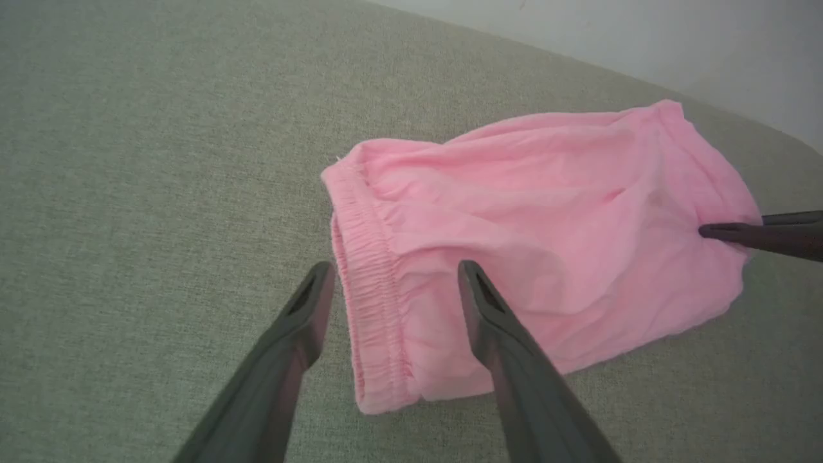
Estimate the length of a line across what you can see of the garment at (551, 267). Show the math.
Real size ≈ 16.8 cm
Opposite edges: (528, 116), (568, 372)
Size in pixels = √((568 − 528)² + (372 − 116)²) = 259 px
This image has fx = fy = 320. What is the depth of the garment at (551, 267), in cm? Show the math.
Distance = focal length × real size ÷ size in pixels = 320 × 16.8 ÷ 259 = 20.8 cm
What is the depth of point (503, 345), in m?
0.073
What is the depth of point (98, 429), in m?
0.135
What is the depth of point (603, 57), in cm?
50.5
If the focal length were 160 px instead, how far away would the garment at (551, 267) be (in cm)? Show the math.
Distance = focal length × real size ÷ size in pixels = 160 × 16.8 ÷ 259 = 10.4 cm
